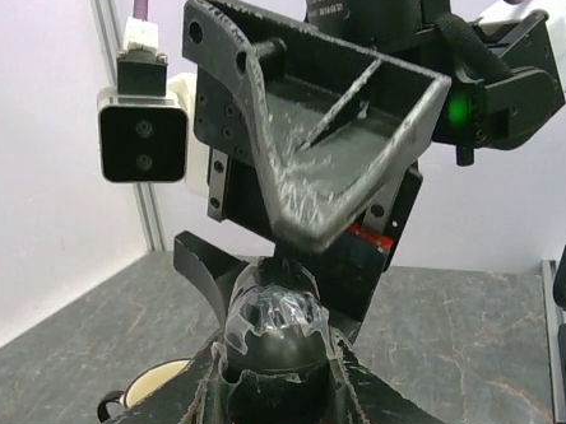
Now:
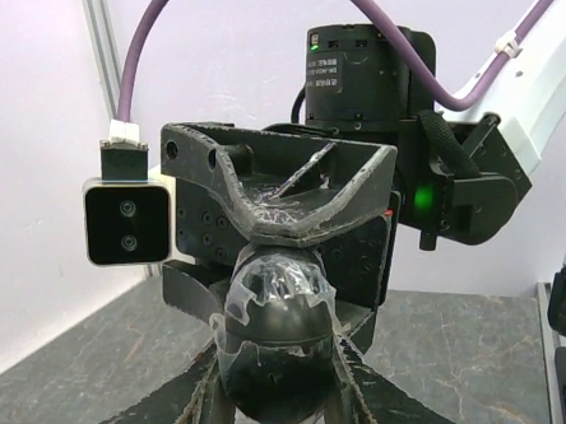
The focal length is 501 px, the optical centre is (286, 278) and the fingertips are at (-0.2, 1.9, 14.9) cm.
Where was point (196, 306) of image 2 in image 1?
[201, 285]
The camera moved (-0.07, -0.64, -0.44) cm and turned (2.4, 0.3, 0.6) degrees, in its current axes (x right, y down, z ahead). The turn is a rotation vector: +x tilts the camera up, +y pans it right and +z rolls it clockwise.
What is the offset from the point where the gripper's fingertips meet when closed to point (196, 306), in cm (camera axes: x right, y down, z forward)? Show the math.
Match in image 1: (201, 285)
Lens distortion: small
Without the rotation = (201, 285) rotated by (-2.4, -0.3, -0.6) degrees = (198, 307)
Shift in x = 198 - 196 = 2 px, too small to triangulate
Estimated depth ~ 21.4 cm
Right of the camera = (x - centre x) * depth / focal length = (196 - 286) * 21.4 / 501 = -3.8 cm
Down from the camera = (y - centre y) * depth / focal length = (306 - 278) * 21.4 / 501 = 1.2 cm
From the fingertips = (right, down, depth) - fingertips = (-3.8, 1.2, 21.4) - (-0.2, 1.9, 14.9) = (-3.6, -0.7, 6.5) cm
Between the fingers? no
